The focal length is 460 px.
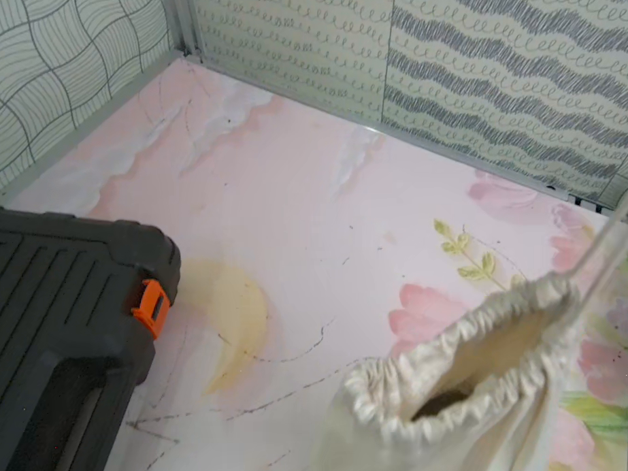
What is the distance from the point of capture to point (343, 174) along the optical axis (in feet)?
2.002

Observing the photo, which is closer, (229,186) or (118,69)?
(229,186)

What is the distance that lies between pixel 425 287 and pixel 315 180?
0.652 ft

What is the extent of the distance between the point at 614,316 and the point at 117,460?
52.0 centimetres

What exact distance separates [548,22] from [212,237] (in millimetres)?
460

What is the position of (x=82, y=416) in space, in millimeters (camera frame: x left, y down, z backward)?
(182, 138, -403)

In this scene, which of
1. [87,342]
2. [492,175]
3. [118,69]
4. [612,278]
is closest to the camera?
[87,342]

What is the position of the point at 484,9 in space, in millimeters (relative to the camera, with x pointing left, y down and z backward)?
(-211, -258, -543)

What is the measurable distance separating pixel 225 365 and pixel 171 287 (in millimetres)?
88

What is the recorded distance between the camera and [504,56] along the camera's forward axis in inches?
22.33

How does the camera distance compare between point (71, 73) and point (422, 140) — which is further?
point (422, 140)

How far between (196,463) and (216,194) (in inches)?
11.56

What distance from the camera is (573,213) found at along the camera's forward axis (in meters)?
0.569

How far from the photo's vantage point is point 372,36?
0.648 metres

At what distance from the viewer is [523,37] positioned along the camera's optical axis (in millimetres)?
540

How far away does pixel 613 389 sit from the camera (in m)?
0.427

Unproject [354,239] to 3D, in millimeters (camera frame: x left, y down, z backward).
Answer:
(-51, 5, -548)

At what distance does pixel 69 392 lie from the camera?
1.315 feet

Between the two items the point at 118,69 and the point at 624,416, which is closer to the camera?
the point at 624,416

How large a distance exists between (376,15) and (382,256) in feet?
1.029

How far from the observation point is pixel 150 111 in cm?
67.9

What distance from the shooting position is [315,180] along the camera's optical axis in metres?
0.604

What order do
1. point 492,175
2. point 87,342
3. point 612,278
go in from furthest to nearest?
1. point 492,175
2. point 612,278
3. point 87,342
